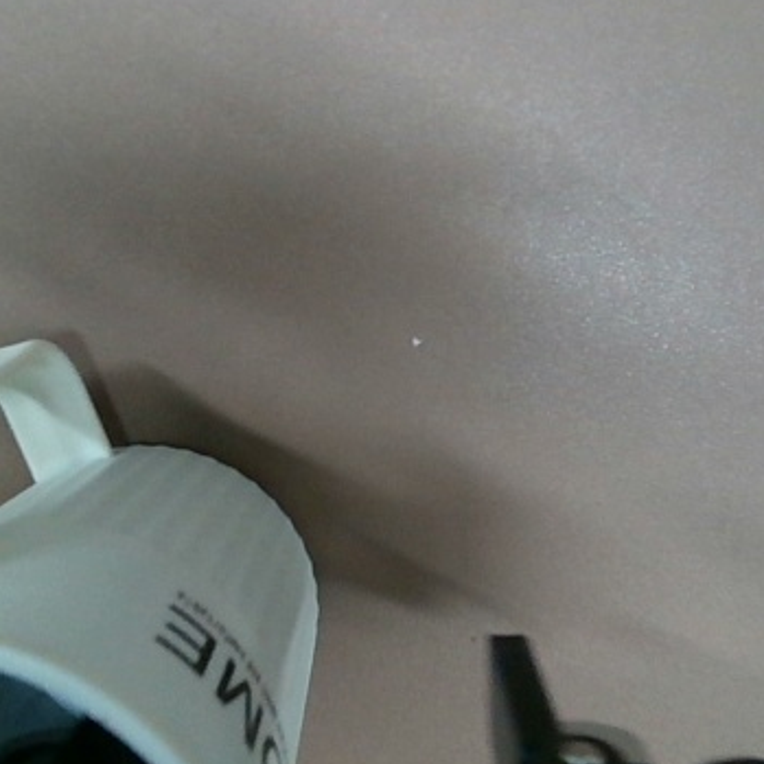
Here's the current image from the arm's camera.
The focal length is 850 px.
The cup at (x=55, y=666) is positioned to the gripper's left.
